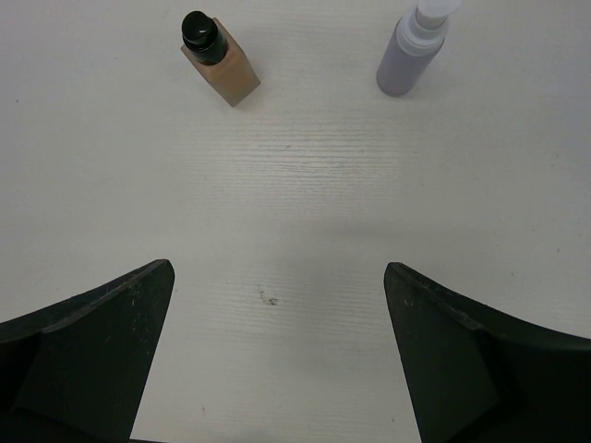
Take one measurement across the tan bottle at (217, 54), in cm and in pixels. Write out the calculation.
True size: about 3.0 cm
Endpoints: (199, 70), (235, 40)
Size in pixels = sqrt((235 - 199)^2 + (70 - 40)^2) = 47 px
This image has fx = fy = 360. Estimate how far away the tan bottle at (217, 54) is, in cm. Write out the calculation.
Distance from the camera = focal length * true size / size in pixels = 360 * 3.0 / 47 = 23.0 cm
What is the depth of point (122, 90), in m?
0.304
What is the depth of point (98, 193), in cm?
31.2
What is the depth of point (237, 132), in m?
0.298
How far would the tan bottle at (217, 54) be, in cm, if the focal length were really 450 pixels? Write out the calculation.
Distance from the camera = focal length * true size / size in pixels = 450 * 3.0 / 47 = 28.7 cm
